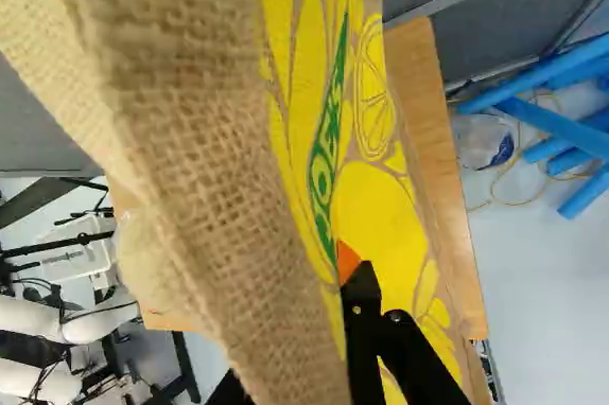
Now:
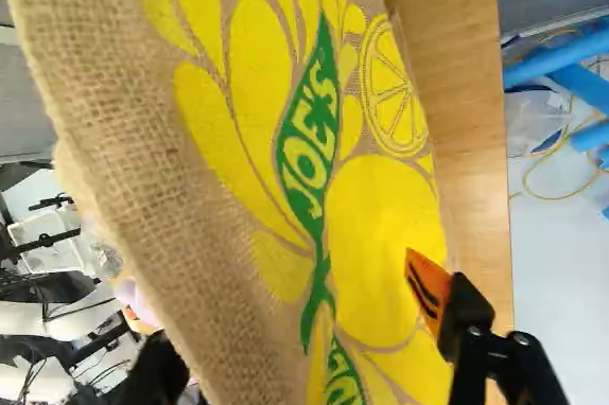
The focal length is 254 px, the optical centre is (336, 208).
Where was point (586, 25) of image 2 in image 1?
[520, 70]
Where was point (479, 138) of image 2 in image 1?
[434, 122]
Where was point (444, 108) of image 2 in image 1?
[411, 106]
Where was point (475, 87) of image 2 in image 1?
[429, 92]
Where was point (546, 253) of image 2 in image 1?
[519, 253]
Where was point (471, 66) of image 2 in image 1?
[425, 80]
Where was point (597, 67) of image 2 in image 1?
[535, 99]
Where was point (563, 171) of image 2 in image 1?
[521, 180]
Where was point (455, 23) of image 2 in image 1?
[414, 58]
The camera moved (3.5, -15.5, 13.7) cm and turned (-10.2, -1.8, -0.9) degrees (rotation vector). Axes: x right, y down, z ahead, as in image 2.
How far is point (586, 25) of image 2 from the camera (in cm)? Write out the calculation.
Match in image 1: (520, 70)
Lens distortion: too large to triangulate
Depth by eye ≈ 66.5 cm
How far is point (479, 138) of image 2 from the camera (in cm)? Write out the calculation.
Match in image 1: (434, 122)
Lens distortion: small
Corrected for the turn = (434, 122) rotated by (10.2, 1.8, 0.9) degrees = (454, 68)
Disparity in y = 68 - 138 = -70 px
Pixels from centre = 68 - 208 = -140 px
Depth = (focal length * move down - pixels from centre * move ahead) / disparity = (254 * (-15.5) - (-140) * 13.7) / (-70) = (-3937 - (-1918)) / (-70) = -2019 / (-70) = 28.8 cm
